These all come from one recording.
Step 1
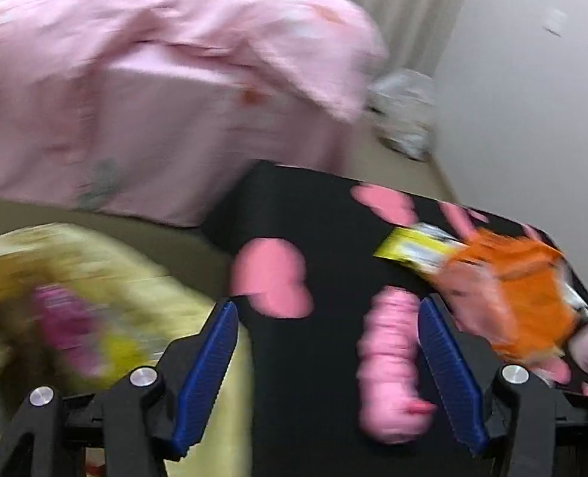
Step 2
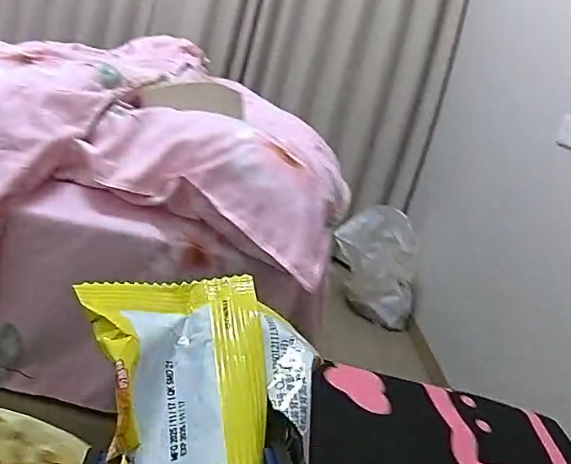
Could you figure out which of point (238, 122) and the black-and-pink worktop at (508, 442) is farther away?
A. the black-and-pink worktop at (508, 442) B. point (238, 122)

B. point (238, 122)

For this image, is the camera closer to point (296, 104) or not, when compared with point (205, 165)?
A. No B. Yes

A. No

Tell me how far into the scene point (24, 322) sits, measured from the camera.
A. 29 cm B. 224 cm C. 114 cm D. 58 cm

D. 58 cm

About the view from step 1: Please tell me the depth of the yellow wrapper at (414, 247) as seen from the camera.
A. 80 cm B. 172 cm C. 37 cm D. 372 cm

C. 37 cm

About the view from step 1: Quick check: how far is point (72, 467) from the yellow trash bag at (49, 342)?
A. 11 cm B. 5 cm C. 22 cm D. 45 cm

C. 22 cm

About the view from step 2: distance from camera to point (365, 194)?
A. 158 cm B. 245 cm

B. 245 cm

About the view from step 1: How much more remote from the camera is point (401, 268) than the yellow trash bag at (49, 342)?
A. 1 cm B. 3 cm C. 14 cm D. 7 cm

C. 14 cm

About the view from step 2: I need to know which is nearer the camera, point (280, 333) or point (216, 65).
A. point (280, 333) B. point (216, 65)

A. point (280, 333)

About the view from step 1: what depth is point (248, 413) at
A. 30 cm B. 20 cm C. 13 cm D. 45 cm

B. 20 cm

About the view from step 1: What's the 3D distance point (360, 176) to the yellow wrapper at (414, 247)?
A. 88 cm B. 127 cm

B. 127 cm

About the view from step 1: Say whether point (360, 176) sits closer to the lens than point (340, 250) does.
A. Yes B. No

B. No

